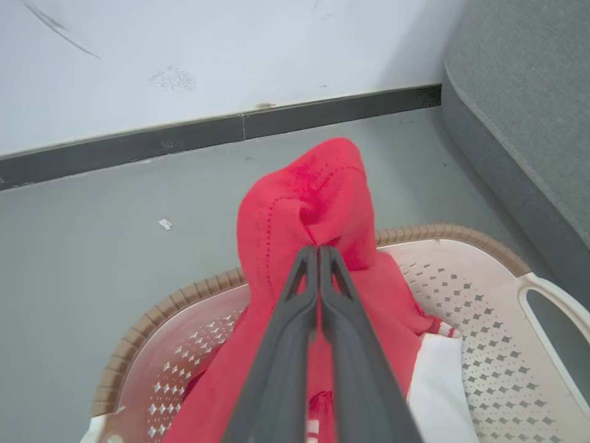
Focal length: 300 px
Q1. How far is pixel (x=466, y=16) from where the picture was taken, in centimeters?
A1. 31.5 centimeters

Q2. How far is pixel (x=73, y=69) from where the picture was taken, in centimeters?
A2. 29.7 centimeters

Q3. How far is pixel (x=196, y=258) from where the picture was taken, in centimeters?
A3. 35.1 centimeters

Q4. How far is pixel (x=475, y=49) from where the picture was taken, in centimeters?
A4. 31.1 centimeters

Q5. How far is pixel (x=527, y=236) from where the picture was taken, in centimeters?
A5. 37.1 centimeters

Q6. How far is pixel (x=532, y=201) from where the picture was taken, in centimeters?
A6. 30.6 centimeters

